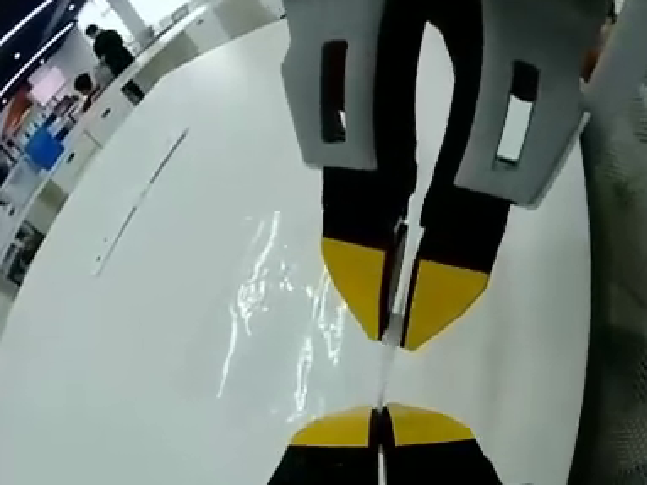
**Question:** Give me the range from the camera to the white table seen at (125, 391). Roughly is fine.
**Answer:** 30 centimeters

**Question:** Estimate depth: point (372, 244). Roughly is fine.
**Answer:** 12 centimeters

**Question:** From where the camera is, is point (276, 179) the more distant one compared to point (81, 158)? (Y/N)
**Answer:** N

**Question:** how far past point (428, 288) is point (173, 54), depth-wise
Roughly is fine.
**Answer:** 237 centimeters

**Question:** Which object, point (539, 418) or point (522, 342), has more distance to the camera?
**Answer:** point (522, 342)

**Question:** Distance between point (173, 54) and the white table seen at (125, 391) please
Roughly is fine.
**Answer:** 296 centimeters

**Question:** What's the as-the-crow-flies distance from point (522, 342) to point (539, 418)? Roughly is fine.
**Answer:** 5 centimeters

